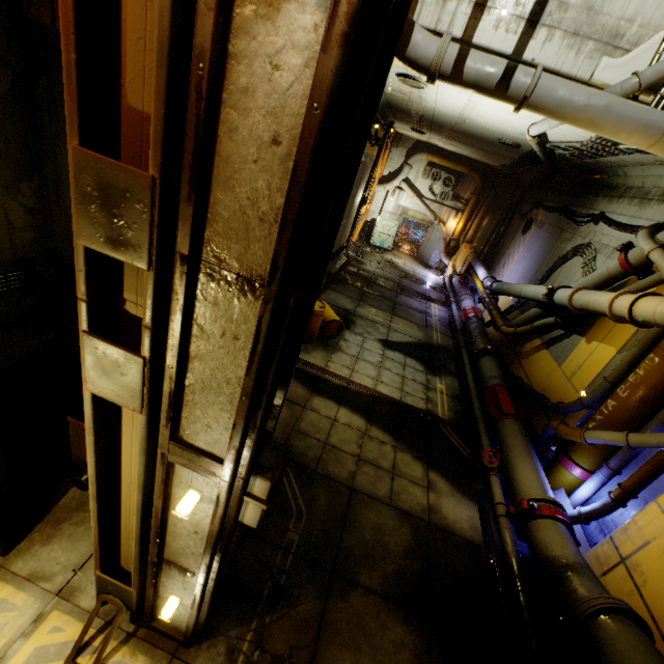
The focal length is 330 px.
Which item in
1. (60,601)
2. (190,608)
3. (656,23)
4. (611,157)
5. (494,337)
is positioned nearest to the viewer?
(190,608)

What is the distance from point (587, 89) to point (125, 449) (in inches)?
295

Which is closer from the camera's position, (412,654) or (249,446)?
(249,446)

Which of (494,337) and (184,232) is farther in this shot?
(494,337)

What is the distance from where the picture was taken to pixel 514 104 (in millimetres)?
5285

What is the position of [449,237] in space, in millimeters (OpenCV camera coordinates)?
(8152, -6572, 22984)

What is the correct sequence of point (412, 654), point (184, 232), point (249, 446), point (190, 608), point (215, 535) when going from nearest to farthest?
point (184, 232) → point (249, 446) → point (215, 535) → point (190, 608) → point (412, 654)

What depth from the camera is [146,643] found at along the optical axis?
3660 mm

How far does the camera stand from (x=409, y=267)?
72.3 feet

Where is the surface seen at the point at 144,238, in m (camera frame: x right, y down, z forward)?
(-0.92, -0.46, 1.64)

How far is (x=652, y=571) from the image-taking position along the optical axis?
5.04 meters

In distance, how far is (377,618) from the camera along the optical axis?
14.9 ft

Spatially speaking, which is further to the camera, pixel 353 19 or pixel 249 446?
pixel 249 446

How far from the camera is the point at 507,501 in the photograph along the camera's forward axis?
7078mm

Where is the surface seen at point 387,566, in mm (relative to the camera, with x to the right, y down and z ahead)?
(862, 3650, 5156)

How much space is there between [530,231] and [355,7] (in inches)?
674

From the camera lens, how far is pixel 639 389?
6258mm

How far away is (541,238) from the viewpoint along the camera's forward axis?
13.9 metres

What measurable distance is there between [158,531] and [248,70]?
3.34 meters

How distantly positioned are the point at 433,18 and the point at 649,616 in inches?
384

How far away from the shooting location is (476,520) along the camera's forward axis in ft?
21.1

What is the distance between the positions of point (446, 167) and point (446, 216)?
3030 mm

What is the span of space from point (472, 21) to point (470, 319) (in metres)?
11.0
